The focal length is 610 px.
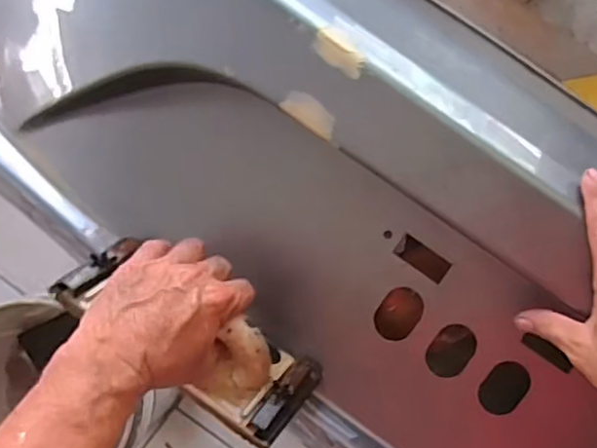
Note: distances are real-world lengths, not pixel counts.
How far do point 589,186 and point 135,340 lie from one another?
339 mm

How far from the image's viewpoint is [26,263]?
1329 millimetres

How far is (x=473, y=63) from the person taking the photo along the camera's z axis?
522 mm

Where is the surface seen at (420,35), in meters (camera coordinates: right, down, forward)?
(0.108, -0.163, 0.529)

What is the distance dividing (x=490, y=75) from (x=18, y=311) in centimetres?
83.6

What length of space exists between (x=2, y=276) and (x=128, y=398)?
102.0 cm

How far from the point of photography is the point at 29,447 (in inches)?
14.48

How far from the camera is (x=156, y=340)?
1.434ft

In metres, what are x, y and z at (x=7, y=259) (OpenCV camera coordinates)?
(-0.563, 0.074, 1.320)

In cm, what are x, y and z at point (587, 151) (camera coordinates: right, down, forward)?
(25.5, -6.4, 50.8)

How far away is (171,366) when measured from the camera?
449 millimetres

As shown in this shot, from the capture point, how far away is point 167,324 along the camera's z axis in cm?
44.5

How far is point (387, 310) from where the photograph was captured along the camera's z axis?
0.549 metres

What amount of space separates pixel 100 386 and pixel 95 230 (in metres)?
0.254

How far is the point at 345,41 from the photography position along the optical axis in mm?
479

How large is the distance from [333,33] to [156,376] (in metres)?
0.286

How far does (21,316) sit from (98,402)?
0.718 m

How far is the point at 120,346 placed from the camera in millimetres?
425
